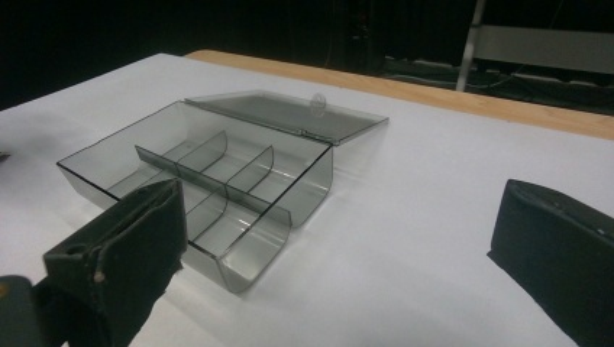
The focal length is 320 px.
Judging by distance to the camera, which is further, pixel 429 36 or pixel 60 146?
pixel 429 36

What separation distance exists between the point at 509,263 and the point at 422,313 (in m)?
0.11

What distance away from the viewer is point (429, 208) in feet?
0.78

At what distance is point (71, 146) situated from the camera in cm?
35.1

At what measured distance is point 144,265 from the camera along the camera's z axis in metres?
0.07

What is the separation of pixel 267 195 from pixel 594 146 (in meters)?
0.30

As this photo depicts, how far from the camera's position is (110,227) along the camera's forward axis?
0.06 metres

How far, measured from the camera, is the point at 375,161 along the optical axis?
29.0 centimetres

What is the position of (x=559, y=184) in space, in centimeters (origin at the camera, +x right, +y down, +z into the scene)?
(20.2, 0.9, 24.9)

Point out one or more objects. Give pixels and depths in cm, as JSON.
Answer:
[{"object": "box", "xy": [199, 177], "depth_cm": 25.6}]

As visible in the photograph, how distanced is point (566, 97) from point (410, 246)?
193.4 cm

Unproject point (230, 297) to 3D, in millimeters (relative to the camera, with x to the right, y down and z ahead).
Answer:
(-46, 76, 193)

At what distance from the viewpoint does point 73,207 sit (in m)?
0.27

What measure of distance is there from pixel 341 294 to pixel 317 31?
1.63 m

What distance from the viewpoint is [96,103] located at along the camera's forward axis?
0.44 m

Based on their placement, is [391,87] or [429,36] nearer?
[391,87]

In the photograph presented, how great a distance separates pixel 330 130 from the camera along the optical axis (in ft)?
1.10
